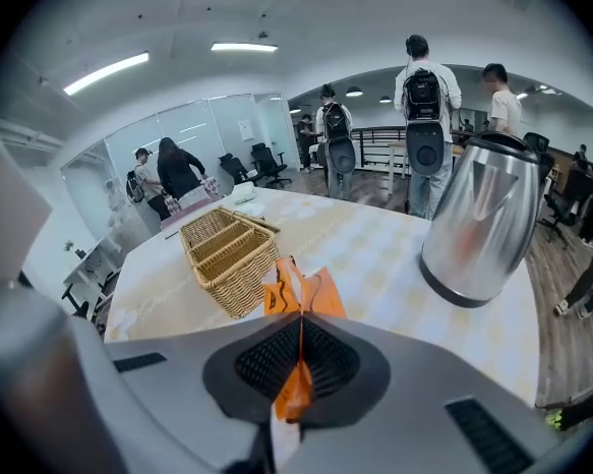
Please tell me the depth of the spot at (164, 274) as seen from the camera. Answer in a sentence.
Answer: The spot at (164, 274) appears at a camera distance of 37.0 centimetres.
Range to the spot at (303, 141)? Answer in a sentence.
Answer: Looking through the camera, the spot at (303, 141) is about 367.7 centimetres away.
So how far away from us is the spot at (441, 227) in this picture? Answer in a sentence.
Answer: In camera coordinates, the spot at (441, 227) has a depth of 15.9 centimetres.
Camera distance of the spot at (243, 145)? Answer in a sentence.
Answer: The spot at (243, 145) is at a depth of 337.8 centimetres.
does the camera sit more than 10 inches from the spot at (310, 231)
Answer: yes
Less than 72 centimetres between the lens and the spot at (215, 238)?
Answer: yes
